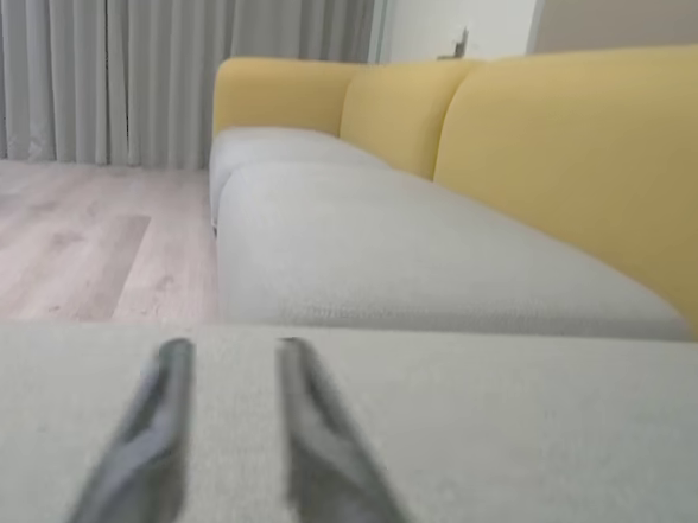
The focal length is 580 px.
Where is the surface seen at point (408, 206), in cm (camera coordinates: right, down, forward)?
(10.3, -9.8, 111.0)

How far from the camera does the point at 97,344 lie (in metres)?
0.408

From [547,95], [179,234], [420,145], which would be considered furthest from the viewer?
[179,234]

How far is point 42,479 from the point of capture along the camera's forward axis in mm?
252

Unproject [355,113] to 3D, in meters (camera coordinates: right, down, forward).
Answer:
(0.015, -0.636, 2.606)

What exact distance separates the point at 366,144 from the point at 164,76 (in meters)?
1.720

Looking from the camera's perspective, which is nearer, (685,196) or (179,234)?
(685,196)

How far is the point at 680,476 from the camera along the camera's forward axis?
335 millimetres

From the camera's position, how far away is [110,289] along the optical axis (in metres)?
1.487

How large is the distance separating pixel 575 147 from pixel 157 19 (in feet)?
9.709

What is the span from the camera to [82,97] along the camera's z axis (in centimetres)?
336.6

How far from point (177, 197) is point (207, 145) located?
981 mm

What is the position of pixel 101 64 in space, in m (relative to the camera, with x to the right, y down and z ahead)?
(-1.472, -1.191, 3.352)

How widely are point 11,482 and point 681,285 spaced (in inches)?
34.42

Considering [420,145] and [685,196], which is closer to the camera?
[685,196]

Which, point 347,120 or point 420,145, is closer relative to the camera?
point 420,145

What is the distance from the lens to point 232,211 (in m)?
1.246

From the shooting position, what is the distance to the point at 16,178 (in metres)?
2.797

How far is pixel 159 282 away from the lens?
5.213 feet

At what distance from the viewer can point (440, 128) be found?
1.778 metres

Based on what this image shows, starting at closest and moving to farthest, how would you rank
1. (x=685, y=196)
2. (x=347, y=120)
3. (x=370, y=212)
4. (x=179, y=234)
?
(x=685, y=196) < (x=370, y=212) < (x=179, y=234) < (x=347, y=120)

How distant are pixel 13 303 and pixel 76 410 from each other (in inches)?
47.63

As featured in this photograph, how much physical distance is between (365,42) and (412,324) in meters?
3.348
